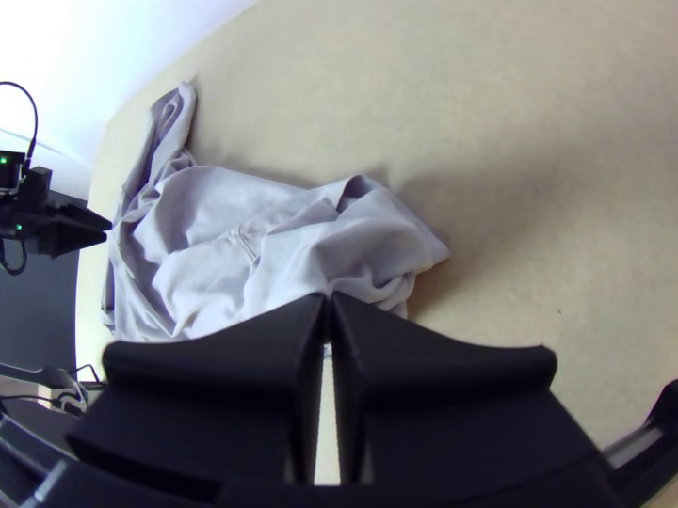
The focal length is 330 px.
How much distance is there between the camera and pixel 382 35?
0.260 m

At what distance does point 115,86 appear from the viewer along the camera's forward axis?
554mm

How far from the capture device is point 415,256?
0.600ft

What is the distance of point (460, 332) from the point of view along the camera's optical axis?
20.1cm

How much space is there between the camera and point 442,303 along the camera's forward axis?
0.687ft

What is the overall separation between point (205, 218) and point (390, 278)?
0.205 meters

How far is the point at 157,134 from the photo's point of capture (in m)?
0.424

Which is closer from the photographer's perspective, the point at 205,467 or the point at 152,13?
the point at 205,467

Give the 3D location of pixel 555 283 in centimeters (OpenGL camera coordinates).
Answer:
(13.7, -2.3, -17.2)

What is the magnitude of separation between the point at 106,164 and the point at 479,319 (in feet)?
2.617

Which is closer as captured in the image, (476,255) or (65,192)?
(476,255)

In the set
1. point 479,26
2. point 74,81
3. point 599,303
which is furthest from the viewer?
point 74,81

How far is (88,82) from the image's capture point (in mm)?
513

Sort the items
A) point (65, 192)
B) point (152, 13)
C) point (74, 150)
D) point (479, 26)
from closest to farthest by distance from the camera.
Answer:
point (479, 26) < point (152, 13) < point (74, 150) < point (65, 192)

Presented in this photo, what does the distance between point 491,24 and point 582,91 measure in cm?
10.1

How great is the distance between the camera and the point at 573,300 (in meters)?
0.164

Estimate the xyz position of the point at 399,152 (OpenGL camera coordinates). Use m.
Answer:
(0.047, 0.077, -0.239)

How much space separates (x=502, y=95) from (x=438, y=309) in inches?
6.46

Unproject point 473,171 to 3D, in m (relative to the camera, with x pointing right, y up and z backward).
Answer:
(0.094, 0.056, -0.208)

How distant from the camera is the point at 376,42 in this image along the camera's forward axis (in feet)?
0.862

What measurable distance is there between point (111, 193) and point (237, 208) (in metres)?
0.469

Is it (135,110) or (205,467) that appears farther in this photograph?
(135,110)

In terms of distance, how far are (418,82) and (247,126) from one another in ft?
0.656
